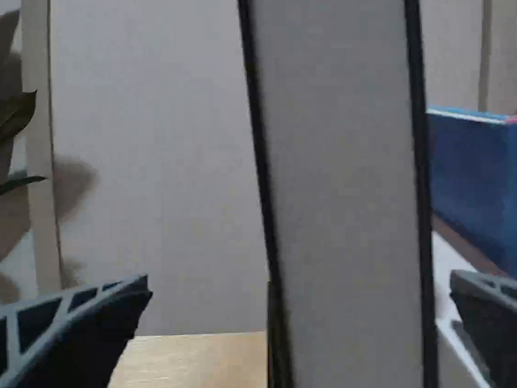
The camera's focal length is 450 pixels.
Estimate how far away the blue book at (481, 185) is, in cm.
16.0
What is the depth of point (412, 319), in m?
0.115
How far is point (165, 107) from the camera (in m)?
1.373
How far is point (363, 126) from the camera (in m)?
0.106
